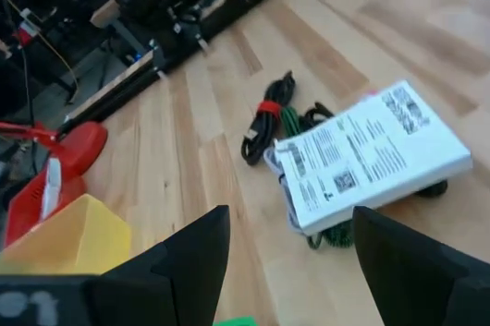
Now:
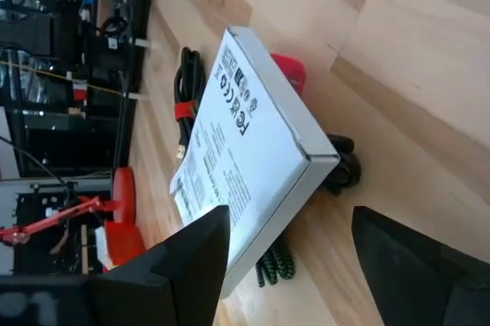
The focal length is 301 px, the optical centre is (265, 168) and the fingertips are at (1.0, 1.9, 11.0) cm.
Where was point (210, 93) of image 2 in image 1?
[370, 105]
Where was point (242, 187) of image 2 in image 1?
[398, 158]
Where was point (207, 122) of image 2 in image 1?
[361, 118]
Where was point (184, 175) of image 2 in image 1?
[305, 142]
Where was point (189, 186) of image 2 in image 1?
[313, 150]
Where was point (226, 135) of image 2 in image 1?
[387, 129]
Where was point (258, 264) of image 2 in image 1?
[321, 233]
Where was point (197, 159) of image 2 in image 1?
[335, 135]
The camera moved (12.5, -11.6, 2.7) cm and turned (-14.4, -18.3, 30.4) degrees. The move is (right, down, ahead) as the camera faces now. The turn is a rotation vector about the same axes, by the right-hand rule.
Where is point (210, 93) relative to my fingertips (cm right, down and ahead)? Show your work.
Match in image 1: (370, 105)
Lens distortion: small
Corrected for the turn = (370, 105) rotated by (14.4, 18.3, -30.4) degrees = (425, -87)
Shift in x = 425 - 210 = 215 px
Pixels from centre = 425 - 265 = 160 px
Depth = (focal length * move right - pixels from centre * move ahead) / shift = (301 * 12.5 - 160 * 2.7) / 215 = (3762.5 - 432) / 215 = 3330.5 / 215 = 15.5 cm
Right of the camera = (x - centre x) * depth / focal length = (210 - 265) * 15.5 / 301 = -2.8 cm
Down from the camera = (y - centre y) * depth / focal length = (93 - 168) * 15.5 / 301 = -3.9 cm
From the fingertips = (right, down, depth) - fingertips = (-2.8, -3.9, 15.5) - (1.0, 1.9, 11.0) = (-3.8, -5.8, 4.5) cm
Between the fingers? no
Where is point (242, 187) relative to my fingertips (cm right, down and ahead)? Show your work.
Match in image 1: (398, 158)
Lens distortion: small
Corrected for the turn = (398, 158) rotated by (14.4, 18.3, -30.4) degrees = (494, -48)
Shift in x = 494 - 242 = 252 px
Pixels from centre = 494 - 265 = 229 px
Depth = (focal length * move right - pixels from centre * move ahead) / shift = (301 * 12.5 - 229 * 2.7) / 252 = (3762.5 - 618.3) / 252 = 3144.2 / 252 = 12.5 cm
Right of the camera = (x - centre x) * depth / focal length = (242 - 265) * 12.5 / 301 = -1.0 cm
Down from the camera = (y - centre y) * depth / focal length = (187 - 168) * 12.5 / 301 = 0.8 cm
From the fingertips = (right, down, depth) - fingertips = (-1.0, 0.8, 12.5) - (1.0, 1.9, 11.0) = (-2.0, -1.1, 1.5) cm
Between the fingers? no
